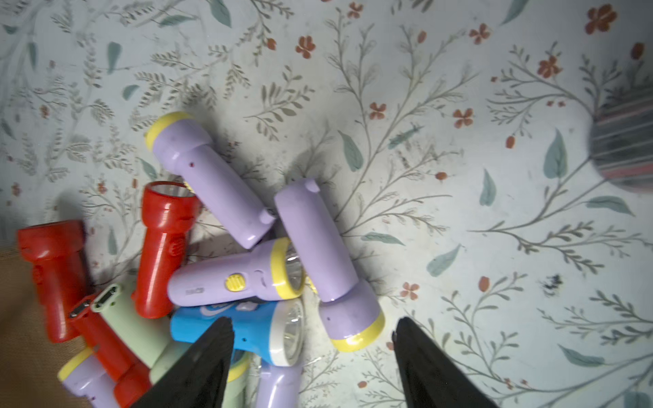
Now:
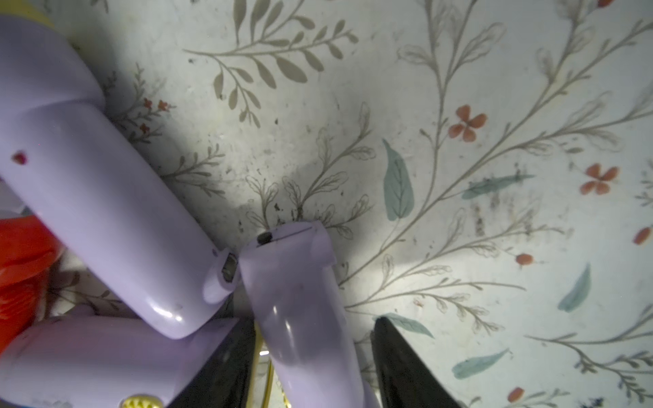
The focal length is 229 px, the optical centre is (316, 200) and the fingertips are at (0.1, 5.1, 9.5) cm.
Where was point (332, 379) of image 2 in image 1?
[328, 250]
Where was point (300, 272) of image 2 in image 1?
[301, 192]
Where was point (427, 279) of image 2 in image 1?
[385, 203]
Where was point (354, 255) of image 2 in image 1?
[339, 198]
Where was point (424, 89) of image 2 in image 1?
[350, 101]
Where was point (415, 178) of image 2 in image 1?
[359, 145]
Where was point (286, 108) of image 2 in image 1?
[289, 129]
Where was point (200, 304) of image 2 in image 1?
[259, 224]
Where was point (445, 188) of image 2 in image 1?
[377, 146]
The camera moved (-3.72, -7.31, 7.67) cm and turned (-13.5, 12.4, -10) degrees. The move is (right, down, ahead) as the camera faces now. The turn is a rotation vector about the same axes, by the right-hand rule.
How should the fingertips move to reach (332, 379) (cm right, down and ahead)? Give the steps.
Same point in image 1: (328, 250)
Lens distortion: small
Corrected for the turn = (328, 250) rotated by (13.5, -12.4, 10) degrees = (274, 193)
Parallax in y = 193 - 379 = -186 px
Pixels from centre = 193 - 200 = -7 px
Depth = (focal length * move down - pixels from centre * move ahead) / parallax = (229 * (-7.31) - (-7) * 7.67) / (-186) = (-1673.99 - (-53.69)) / (-186) = -1620.3 / (-186) = 8.7 cm
Right of the camera: about 0.6 cm
Down from the camera: about 6.4 cm
Offset = (right, down, depth) - fingertips = (0.6, 6.4, 8.7) - (0.1, 5.1, 9.5) = (0.5, 1.3, -0.8) cm
Would the fingertips close on that exact spot? yes
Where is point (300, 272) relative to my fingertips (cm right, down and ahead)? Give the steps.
Same point in image 1: (301, 192)
Lens distortion: small
Corrected for the turn = (301, 192) rotated by (13.5, -12.4, 10) degrees = (255, 128)
Parallax in y = 128 - 272 = -144 px
Pixels from centre = 128 - 200 = -72 px
Depth = (focal length * move down - pixels from centre * move ahead) / parallax = (229 * (-7.31) - (-72) * 7.67) / (-144) = (-1673.99 - (-552.24)) / (-144) = -1121.75 / (-144) = 7.8 cm
Right of the camera: about -0.6 cm
Down from the camera: about 2.3 cm
Offset = (right, down, depth) - fingertips = (-0.6, 2.3, 7.8) - (0.1, 5.1, 9.5) = (-0.7, -2.8, -1.7) cm
Would the fingertips close on that exact spot? no
